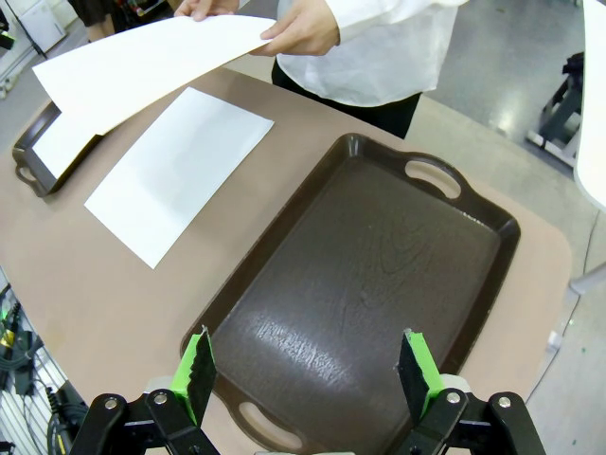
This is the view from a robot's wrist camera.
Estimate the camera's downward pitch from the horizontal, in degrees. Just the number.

65

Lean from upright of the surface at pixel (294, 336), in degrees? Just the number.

89

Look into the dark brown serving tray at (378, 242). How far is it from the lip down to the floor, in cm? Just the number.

2.0

